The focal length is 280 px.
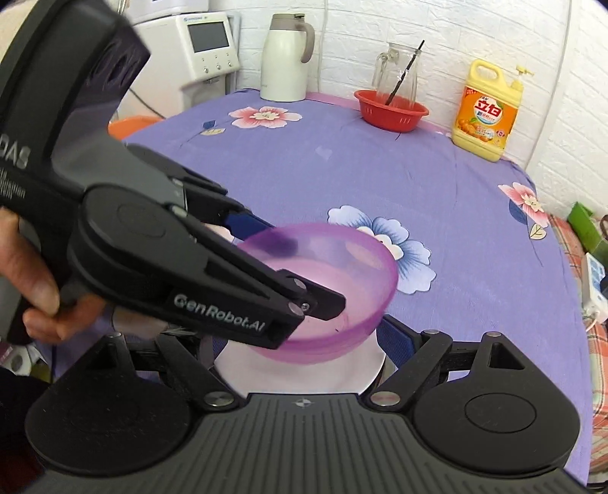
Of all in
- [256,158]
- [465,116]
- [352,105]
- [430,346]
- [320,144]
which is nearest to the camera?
[430,346]

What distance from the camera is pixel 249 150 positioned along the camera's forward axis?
1.459 feet

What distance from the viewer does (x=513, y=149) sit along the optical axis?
23.48 inches

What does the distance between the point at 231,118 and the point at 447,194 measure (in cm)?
46.1

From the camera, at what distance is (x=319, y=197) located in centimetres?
35.7

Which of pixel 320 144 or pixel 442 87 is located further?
pixel 442 87

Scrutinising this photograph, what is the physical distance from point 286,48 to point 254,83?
0.254 metres

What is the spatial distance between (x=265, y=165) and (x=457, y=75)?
1.904ft

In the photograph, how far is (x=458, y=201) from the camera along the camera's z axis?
1.283 feet

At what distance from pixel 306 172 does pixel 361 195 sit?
89 mm

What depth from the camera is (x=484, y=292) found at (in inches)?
10.31

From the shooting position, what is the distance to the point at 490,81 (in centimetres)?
45.9

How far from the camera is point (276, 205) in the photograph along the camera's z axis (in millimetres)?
338

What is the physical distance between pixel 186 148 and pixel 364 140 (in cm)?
33.4

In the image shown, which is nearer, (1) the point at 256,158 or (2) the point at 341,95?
(1) the point at 256,158

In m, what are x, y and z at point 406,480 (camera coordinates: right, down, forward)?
(0.017, 0.038, 0.033)

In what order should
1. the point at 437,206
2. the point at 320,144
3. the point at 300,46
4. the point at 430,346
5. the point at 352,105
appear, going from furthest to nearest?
the point at 352,105 → the point at 300,46 → the point at 320,144 → the point at 437,206 → the point at 430,346

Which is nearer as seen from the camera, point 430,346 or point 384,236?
point 430,346

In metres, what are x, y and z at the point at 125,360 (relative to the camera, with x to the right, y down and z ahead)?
(-0.052, 0.032, 0.066)

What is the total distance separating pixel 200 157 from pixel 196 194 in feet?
0.994

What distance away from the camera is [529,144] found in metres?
0.561

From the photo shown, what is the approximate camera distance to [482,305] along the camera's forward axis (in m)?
0.249

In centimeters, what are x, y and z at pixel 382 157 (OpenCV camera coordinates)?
(13.6, -16.1, 47.0)
